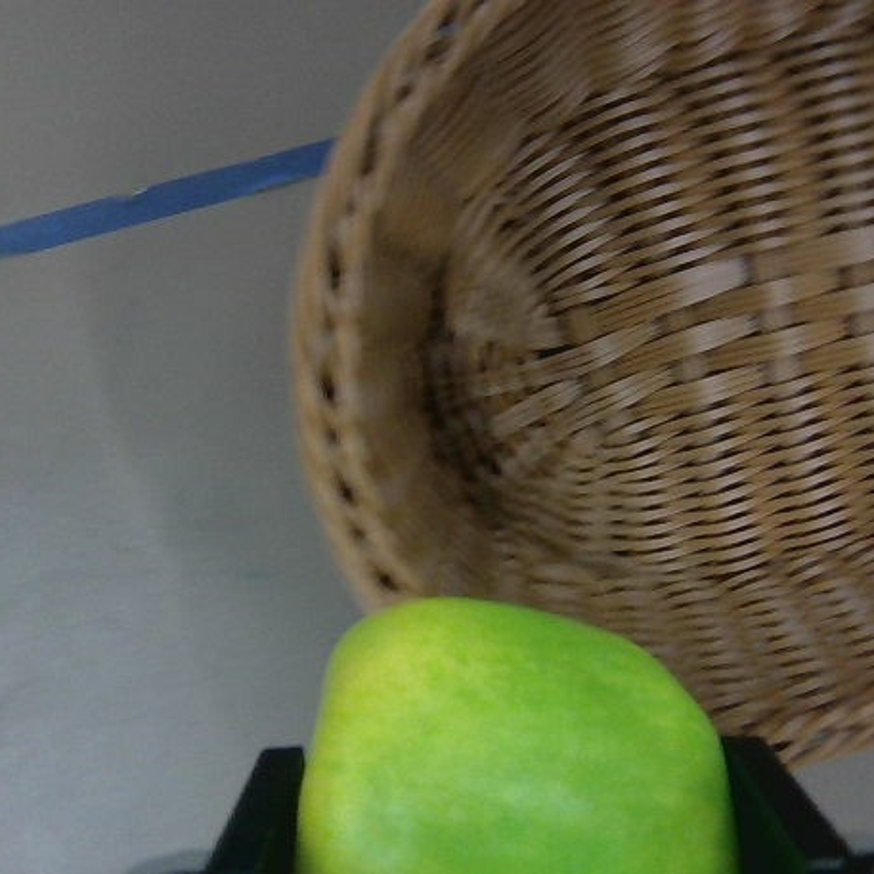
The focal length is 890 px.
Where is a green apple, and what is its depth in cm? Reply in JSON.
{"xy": [511, 764], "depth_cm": 13.4}
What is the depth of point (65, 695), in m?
0.298
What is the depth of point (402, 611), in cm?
16.6
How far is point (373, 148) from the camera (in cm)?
21.6
